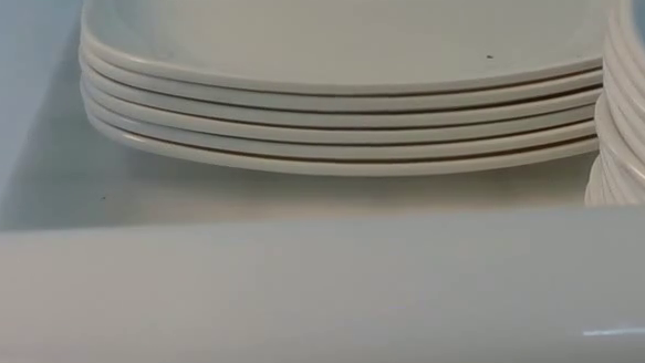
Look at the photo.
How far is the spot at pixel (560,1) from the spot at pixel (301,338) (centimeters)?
about 34 cm
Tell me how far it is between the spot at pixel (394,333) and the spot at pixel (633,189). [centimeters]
about 17 cm
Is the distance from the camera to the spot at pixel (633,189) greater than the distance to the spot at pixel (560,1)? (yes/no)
no
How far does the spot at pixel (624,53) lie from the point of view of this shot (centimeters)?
about 26 cm
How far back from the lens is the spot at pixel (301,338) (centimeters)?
about 12 cm
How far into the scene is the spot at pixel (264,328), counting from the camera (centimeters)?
about 12 cm
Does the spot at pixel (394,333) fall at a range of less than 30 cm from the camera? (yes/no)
yes
